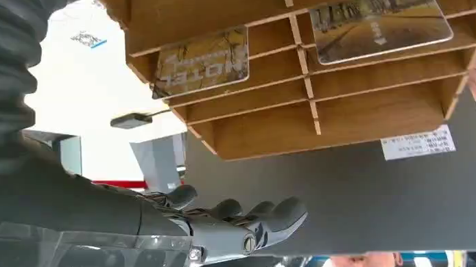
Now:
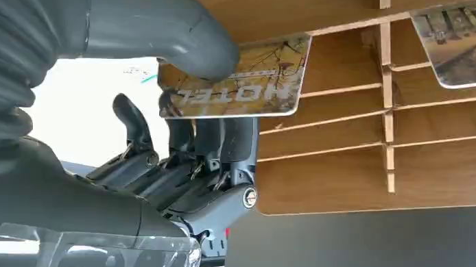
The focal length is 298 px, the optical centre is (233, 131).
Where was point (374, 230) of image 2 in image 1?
[307, 166]
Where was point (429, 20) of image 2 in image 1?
[320, 13]
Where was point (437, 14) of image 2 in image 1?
[325, 9]
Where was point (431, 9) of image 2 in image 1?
[320, 6]
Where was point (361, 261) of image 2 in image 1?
[297, 191]
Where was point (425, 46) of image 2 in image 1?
[314, 34]
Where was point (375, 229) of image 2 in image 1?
[308, 165]
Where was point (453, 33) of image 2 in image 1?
[332, 24]
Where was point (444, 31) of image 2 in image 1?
[328, 23]
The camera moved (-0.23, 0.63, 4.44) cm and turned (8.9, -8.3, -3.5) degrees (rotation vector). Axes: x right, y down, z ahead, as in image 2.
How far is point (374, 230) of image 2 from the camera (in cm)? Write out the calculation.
In image 1: (307, 166)
Lens distortion: small
Without the rotation = (307, 166) rotated by (-8.9, 8.3, 3.5) degrees = (354, 224)
Shift in x = 354 - 374 = -20 px
Pixels from centre = 354 - 233 = 121 px
Depth = (focal length × move right - pixels from centre × move ahead) / shift = (298 × (-0.23) - 121 × 4.44) / (-20) = (-68.54 - 537.24) / (-20) = -605.78 / (-20) = 30.3 cm
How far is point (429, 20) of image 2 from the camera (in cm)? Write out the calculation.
In image 1: (320, 13)
Lens distortion: small
Without the rotation = (320, 13) rotated by (-8.9, 8.3, 3.5) degrees = (370, 66)
Shift in x = 370 - 429 = -59 px
Pixels from centre = 370 - 233 = 137 px
Depth = (focal length × move right - pixels from centre × move ahead) / shift = (298 × (-0.23) - 137 × 4.44) / (-59) = (-68.54 - 608.28) / (-59) = -676.82 / (-59) = 11.5 cm
